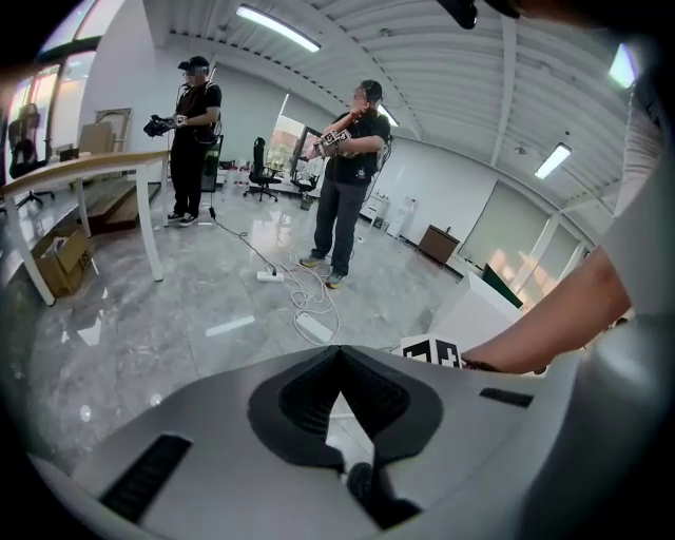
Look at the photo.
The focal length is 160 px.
From where the picture was taken, the spot at pixel (278,124) is about 2.96 meters away.
Of the spot at pixel (450,232) and the spot at pixel (327,214), the one with the larger depth is the spot at pixel (450,232).
From where the picture was taken, the spot at pixel (437,242) is about 3.42 meters away.
From the viewpoint of this photo, the spot at pixel (309,189) is 3.80 meters away.
